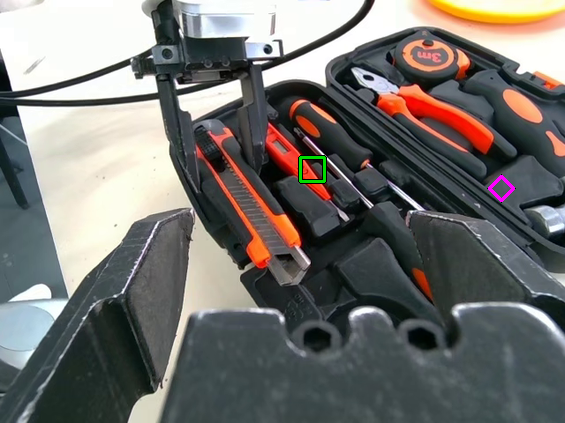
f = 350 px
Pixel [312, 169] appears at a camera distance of 252 millimetres.
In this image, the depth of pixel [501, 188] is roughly 224 millimetres.
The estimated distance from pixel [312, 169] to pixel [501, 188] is 123 millimetres.
